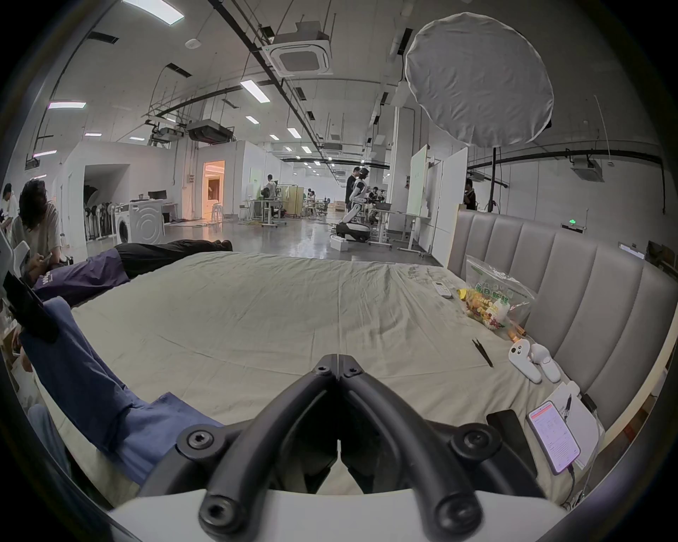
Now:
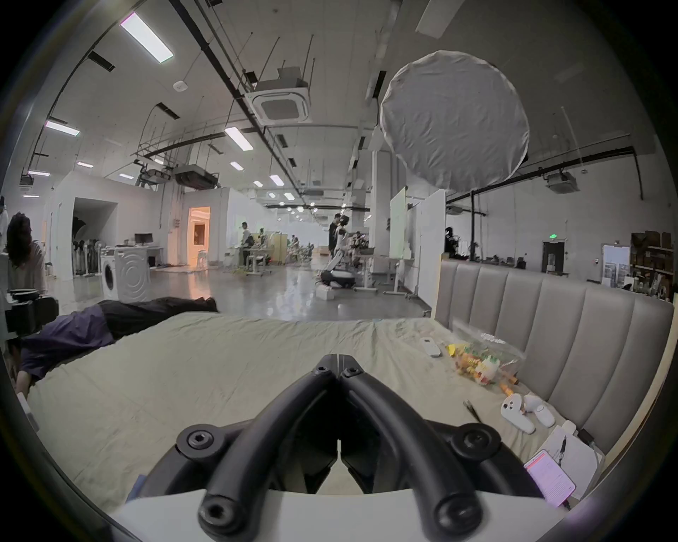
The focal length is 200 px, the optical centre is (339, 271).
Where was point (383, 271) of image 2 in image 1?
[398, 229]
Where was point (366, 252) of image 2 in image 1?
[382, 207]
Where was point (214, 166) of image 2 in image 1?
[229, 120]
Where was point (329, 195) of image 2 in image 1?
[348, 150]
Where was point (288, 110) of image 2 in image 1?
[308, 62]
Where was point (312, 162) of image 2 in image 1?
[331, 116]
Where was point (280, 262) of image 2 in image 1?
[296, 215]
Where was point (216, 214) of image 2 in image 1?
[231, 167]
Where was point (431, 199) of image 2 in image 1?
[452, 159]
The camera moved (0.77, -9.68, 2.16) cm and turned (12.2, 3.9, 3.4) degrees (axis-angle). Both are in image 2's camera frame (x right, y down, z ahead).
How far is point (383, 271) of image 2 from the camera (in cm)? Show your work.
In image 1: (398, 229)
Lens distortion: small
Without the rotation = (398, 229) rotated by (-12.2, -3.9, -3.4) degrees = (381, 270)
Parallax in x = 381 - 383 = -2 px, too small to triangulate
Depth ≈ 552.3 cm
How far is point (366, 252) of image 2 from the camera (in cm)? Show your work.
In image 1: (382, 207)
Lens distortion: small
Without the rotation = (382, 207) rotated by (-12.2, -3.9, -3.4) degrees = (364, 250)
Parallax in x = 364 - 366 = -2 px, too small to triangulate
Depth ≈ 423.2 cm
